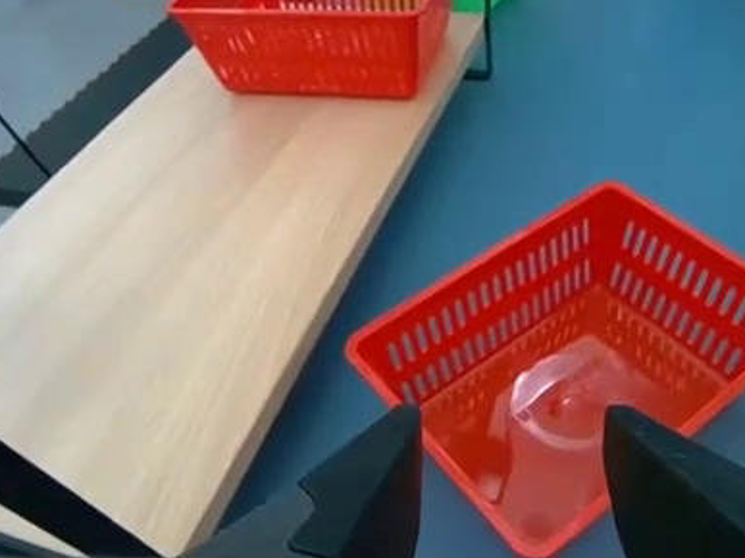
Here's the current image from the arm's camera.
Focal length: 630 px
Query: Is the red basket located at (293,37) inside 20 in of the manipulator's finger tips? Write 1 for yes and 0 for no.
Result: 1
